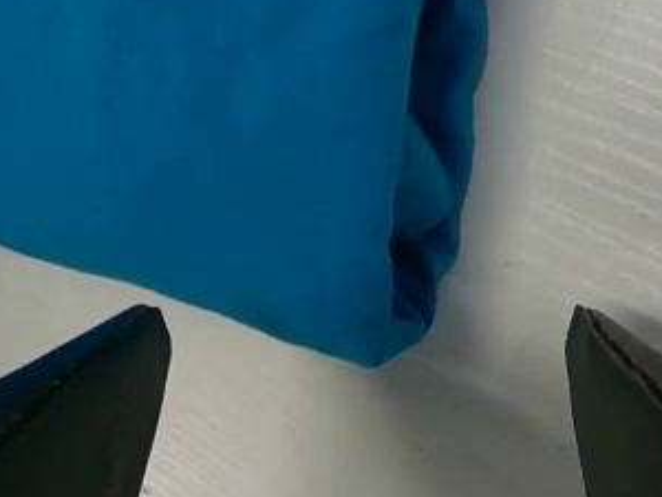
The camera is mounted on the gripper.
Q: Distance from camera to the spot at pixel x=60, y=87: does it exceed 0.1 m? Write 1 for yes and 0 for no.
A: 1
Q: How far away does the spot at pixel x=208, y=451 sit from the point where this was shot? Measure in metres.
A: 0.236 m
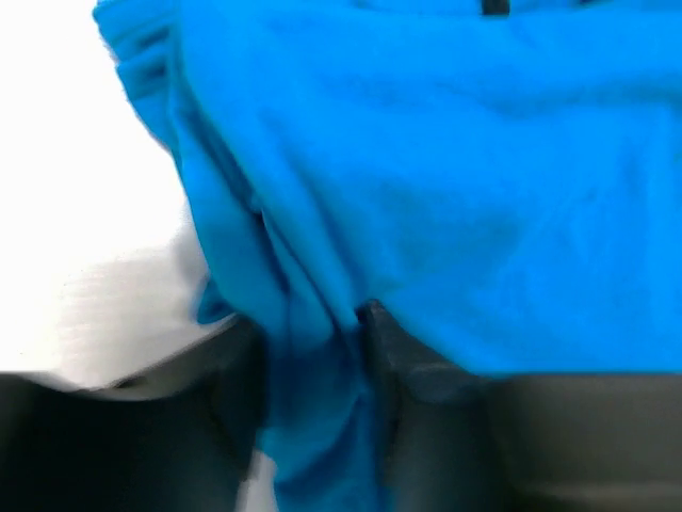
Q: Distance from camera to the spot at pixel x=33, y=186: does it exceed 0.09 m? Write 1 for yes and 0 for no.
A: 1
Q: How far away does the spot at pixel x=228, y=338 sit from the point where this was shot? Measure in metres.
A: 0.102 m
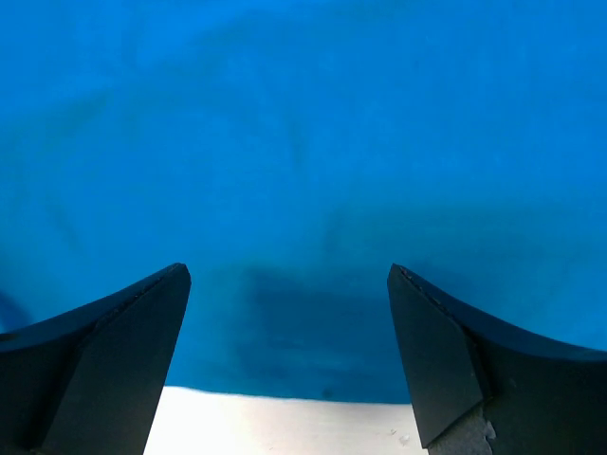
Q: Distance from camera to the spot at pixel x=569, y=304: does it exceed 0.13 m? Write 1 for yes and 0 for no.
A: 1
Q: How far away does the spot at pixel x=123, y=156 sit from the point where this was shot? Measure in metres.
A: 0.199 m
